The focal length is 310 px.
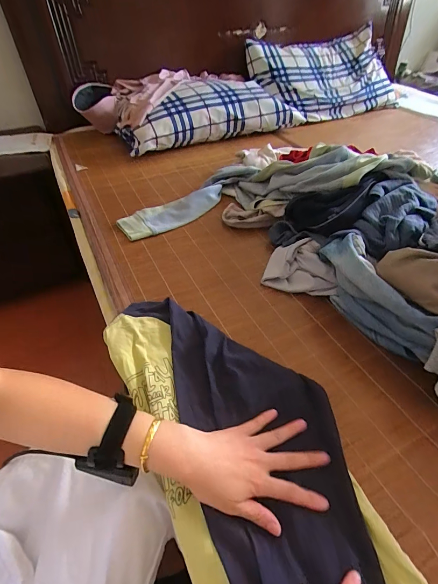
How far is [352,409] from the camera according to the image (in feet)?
1.428

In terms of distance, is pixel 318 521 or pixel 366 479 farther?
pixel 366 479

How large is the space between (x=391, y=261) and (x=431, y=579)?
368mm

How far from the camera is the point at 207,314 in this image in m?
0.557

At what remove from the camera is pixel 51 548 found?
356 mm

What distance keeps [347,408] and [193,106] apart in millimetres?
966

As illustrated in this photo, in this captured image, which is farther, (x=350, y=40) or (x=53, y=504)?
(x=350, y=40)

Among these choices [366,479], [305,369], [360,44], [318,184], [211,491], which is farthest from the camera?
[360,44]

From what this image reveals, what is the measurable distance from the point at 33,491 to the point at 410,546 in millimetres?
452

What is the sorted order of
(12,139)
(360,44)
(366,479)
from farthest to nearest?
(360,44), (12,139), (366,479)

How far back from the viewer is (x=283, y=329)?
1.775 ft

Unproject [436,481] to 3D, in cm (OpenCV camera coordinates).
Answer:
(25.9, 22.6, 37.0)

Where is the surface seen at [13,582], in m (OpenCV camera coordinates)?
(-0.220, 0.310, 0.332)

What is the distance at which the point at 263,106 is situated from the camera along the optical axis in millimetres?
1095

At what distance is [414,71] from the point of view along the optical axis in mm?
1894

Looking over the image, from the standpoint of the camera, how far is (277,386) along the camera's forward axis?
1.398ft

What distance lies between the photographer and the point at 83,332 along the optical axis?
126.0 cm

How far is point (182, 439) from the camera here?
333 mm

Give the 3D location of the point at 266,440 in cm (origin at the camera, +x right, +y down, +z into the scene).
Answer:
(5.8, 18.4, 38.3)

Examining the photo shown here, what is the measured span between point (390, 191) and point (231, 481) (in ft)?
1.874

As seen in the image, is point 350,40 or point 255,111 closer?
point 255,111

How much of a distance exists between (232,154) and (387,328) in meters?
0.758

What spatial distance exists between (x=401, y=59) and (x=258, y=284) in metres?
2.014
